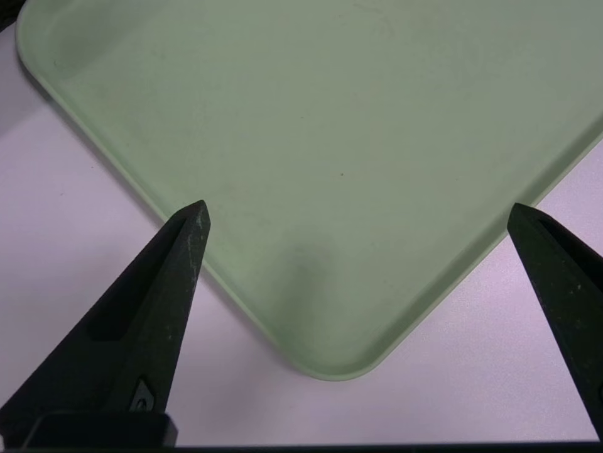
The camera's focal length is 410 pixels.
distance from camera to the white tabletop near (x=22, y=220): 224 mm
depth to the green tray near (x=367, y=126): 234 mm
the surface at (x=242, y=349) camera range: 217 mm
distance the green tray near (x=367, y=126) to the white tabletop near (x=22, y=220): 195 mm
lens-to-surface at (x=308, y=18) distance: 243 mm
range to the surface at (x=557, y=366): 218 mm
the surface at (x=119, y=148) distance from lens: 229 mm
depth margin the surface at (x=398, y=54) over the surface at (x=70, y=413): 180 mm
